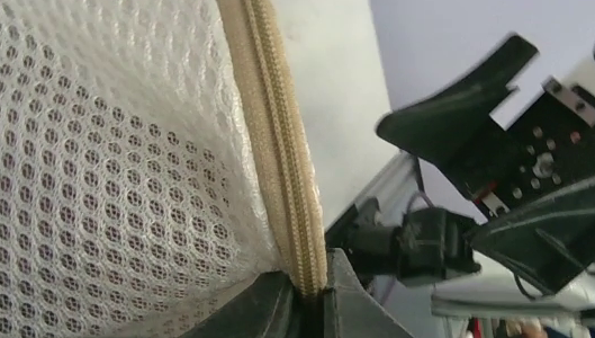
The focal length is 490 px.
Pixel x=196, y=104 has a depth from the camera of 14.8 cm.
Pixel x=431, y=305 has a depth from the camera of 83.4 cm.
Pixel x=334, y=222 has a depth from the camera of 58.8 cm.
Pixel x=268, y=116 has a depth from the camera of 10.3 cm.
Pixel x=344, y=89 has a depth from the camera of 63.8 cm.
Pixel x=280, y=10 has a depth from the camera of 52.3 cm.
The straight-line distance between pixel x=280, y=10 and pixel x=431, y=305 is 57.2 cm.
